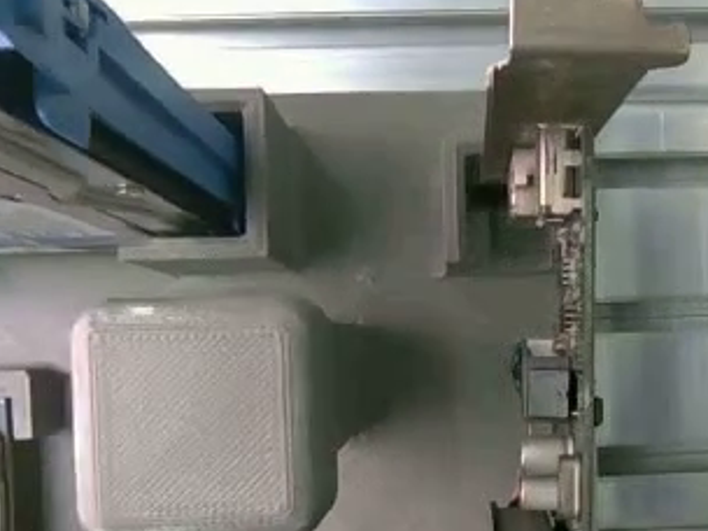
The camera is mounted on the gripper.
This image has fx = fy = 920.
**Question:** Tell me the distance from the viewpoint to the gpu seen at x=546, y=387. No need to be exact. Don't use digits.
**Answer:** fifteen centimetres

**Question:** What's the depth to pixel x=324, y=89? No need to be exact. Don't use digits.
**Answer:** twenty-six centimetres

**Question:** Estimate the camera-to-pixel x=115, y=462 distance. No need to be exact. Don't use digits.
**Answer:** eleven centimetres

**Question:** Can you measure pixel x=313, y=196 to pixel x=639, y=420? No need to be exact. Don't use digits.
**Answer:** eleven centimetres

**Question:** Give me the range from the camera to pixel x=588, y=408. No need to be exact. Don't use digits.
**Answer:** fourteen centimetres

